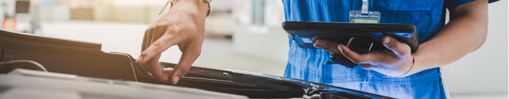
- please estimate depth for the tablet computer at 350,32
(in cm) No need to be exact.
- 88 centimeters
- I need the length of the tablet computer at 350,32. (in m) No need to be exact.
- 0.23 meters
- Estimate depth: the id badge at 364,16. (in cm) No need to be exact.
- 111 centimeters
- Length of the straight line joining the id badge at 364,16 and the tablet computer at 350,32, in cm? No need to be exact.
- 25 centimeters
